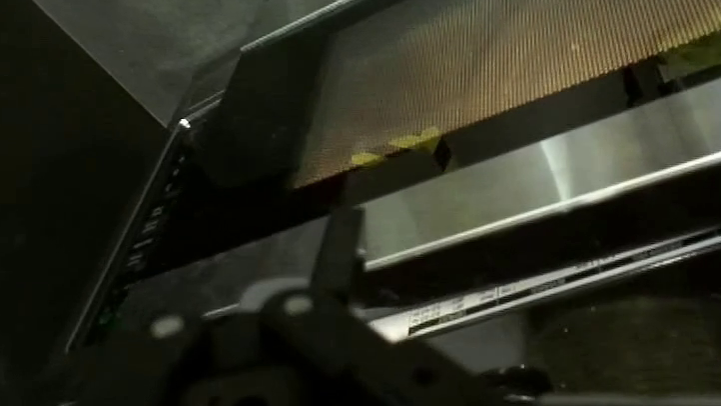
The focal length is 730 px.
straight-line distance the surface at column 630, row 51 to the surface at column 561, row 231: 85 millimetres
depth reading for the surface at column 53, row 31: 599 millimetres
the surface at column 561, row 231-to-surface at column 52, row 12 depth gap: 353 millimetres
depth to the surface at column 451, row 0: 390 millimetres
the surface at column 170, row 145 compared to the surface at column 493, row 394, nearer: The surface at column 493, row 394
the surface at column 630, row 51 observed depth: 276 millimetres
